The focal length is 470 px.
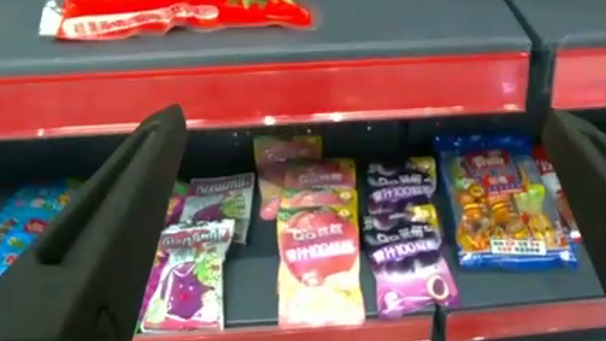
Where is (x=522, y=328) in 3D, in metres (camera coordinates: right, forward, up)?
(0.297, 0.624, -0.214)

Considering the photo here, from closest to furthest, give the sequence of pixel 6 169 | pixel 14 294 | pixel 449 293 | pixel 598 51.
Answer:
1. pixel 14 294
2. pixel 598 51
3. pixel 449 293
4. pixel 6 169

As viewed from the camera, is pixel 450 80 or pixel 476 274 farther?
pixel 476 274

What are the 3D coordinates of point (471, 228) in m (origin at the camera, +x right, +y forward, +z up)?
(0.238, 0.649, -0.082)

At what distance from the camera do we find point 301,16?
1.052ft

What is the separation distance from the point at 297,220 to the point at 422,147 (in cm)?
25.1

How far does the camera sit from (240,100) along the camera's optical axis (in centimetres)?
30.6

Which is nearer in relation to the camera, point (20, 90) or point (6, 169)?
point (20, 90)

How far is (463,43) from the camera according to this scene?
0.986ft

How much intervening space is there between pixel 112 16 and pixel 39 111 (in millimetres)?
79

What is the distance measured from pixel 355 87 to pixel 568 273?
50.4cm

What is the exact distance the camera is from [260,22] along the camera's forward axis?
0.321 metres

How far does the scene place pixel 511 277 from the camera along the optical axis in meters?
0.628

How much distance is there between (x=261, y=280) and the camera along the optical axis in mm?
649

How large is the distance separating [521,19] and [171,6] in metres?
0.248

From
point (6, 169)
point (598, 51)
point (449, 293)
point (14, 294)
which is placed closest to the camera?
point (14, 294)

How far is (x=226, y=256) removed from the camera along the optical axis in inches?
26.57

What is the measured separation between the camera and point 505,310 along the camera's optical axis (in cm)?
60.8

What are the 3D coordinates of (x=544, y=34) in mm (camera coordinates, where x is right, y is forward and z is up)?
(164, 303, 92)

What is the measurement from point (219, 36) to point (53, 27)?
118 millimetres

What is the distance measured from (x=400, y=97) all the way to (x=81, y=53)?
0.699ft

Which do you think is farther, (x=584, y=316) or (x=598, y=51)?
(x=584, y=316)

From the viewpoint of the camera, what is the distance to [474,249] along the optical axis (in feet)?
2.073
